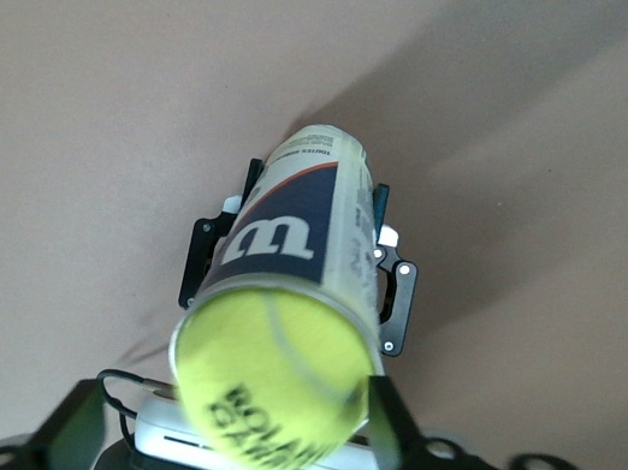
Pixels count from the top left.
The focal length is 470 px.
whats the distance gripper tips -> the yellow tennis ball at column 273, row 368 2.9 cm
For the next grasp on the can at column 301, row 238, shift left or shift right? right
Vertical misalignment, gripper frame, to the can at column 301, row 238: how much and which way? 5.1 cm up
